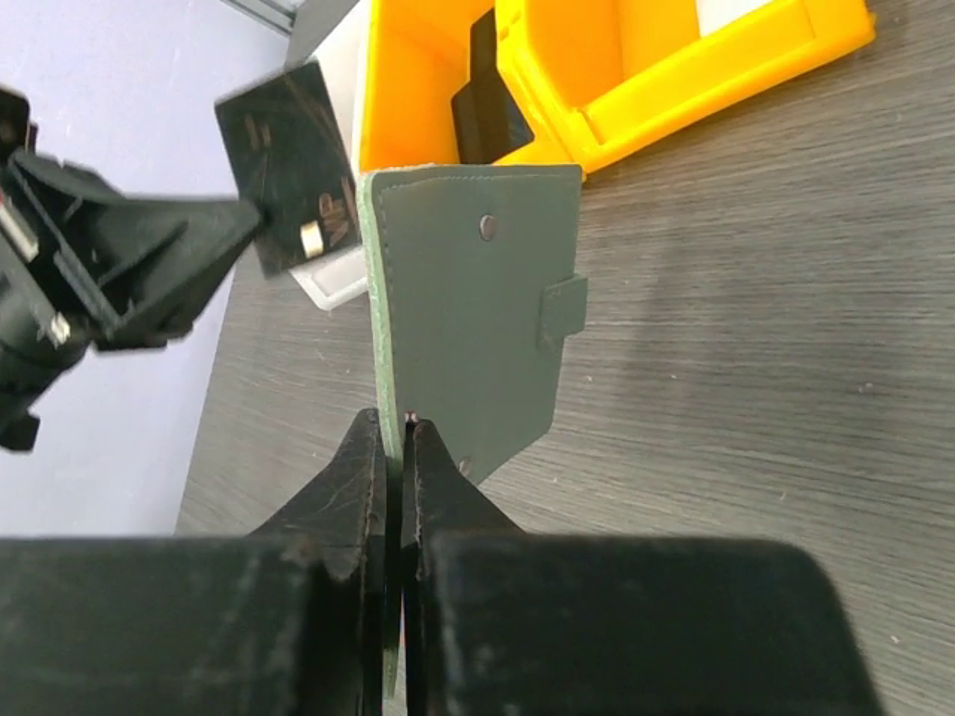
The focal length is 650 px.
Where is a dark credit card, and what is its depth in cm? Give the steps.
Pixel: (278, 120)
Endpoints: (264, 80), (319, 256)
Size in the image = √((319 - 264)² + (256 - 80)²) = 184 px
Physical size ≈ 8.0 cm
Depth = focal length · physical size / size in the image = 650 · 8.0 / 184 = 28.3 cm
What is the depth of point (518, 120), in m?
0.374
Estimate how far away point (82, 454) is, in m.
0.721
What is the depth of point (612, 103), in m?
0.279
